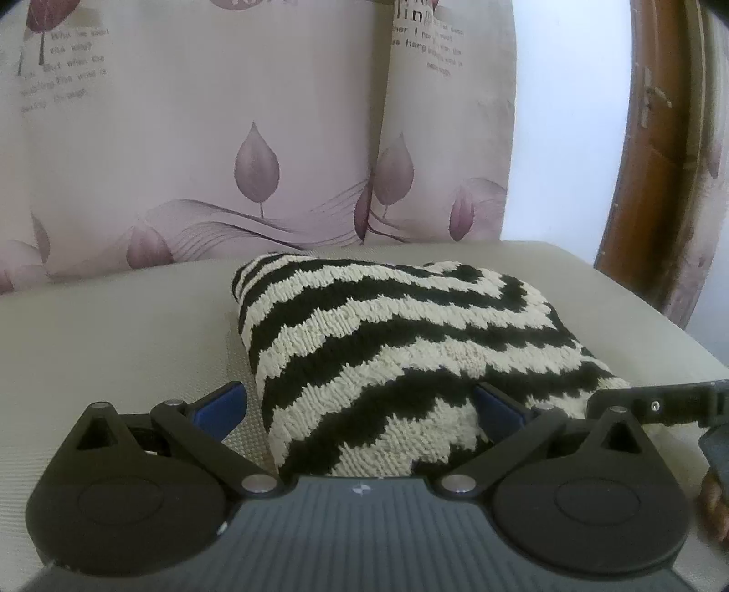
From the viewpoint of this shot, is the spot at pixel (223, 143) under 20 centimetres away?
no

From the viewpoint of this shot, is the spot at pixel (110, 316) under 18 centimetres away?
no

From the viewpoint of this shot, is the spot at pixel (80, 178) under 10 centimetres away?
no

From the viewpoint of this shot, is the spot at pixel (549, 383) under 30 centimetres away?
yes

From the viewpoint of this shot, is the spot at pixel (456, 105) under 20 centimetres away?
no

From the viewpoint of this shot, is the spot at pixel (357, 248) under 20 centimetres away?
no

